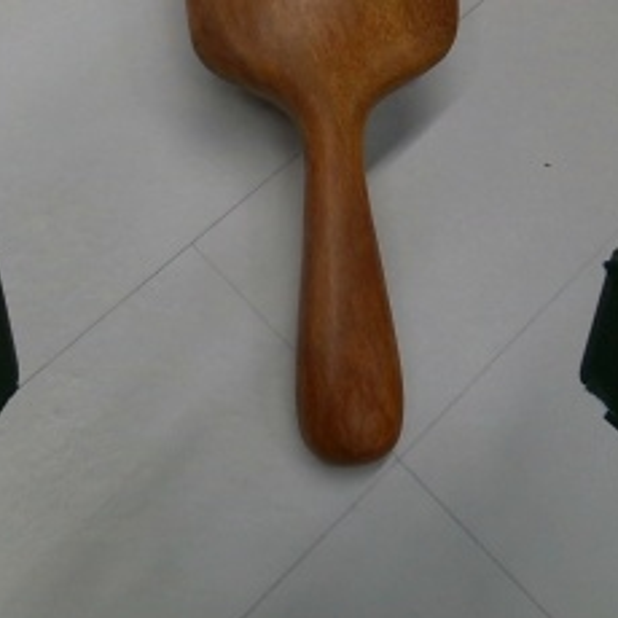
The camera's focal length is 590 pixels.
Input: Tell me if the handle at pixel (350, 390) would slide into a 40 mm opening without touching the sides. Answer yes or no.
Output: yes
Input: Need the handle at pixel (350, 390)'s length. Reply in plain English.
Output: Judging from the image, the handle at pixel (350, 390) is about 10 cm long.
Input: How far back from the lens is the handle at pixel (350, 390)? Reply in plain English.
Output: Measured from the camera, the handle at pixel (350, 390) is 16 cm away.
